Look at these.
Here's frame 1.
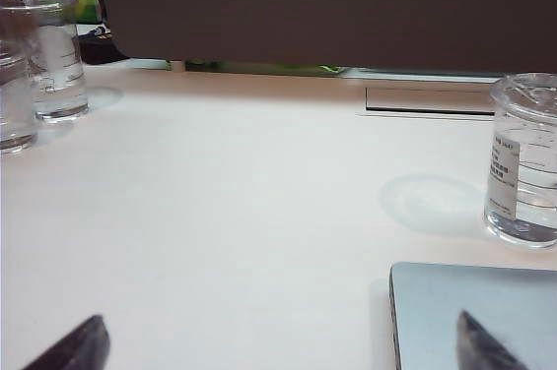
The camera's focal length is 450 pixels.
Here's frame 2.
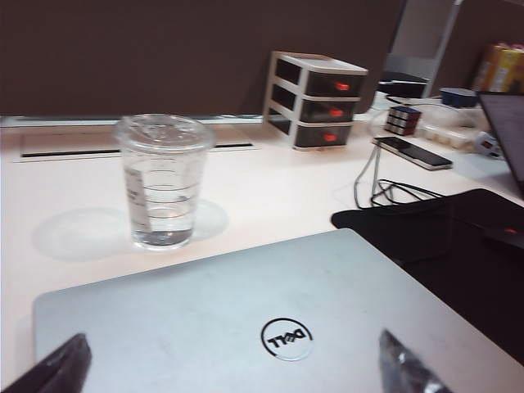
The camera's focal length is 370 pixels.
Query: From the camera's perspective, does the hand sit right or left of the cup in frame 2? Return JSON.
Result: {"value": "right"}
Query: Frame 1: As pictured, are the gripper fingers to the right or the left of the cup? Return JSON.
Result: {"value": "left"}
